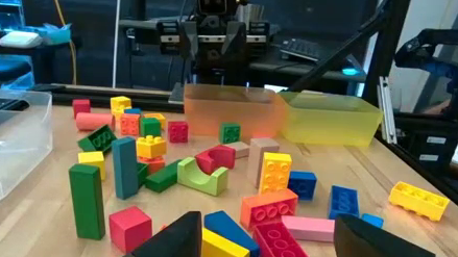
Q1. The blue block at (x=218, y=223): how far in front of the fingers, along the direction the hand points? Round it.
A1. The blue block at (x=218, y=223) is 22 cm ahead.

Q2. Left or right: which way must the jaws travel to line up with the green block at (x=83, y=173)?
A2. I'm going with left.

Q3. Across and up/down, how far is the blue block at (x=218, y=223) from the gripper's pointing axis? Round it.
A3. It's 2 cm to the left and 12 cm down.

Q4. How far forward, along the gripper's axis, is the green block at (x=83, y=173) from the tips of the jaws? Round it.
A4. Around 19 cm to go.

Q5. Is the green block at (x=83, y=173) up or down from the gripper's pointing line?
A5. Move the gripper down.

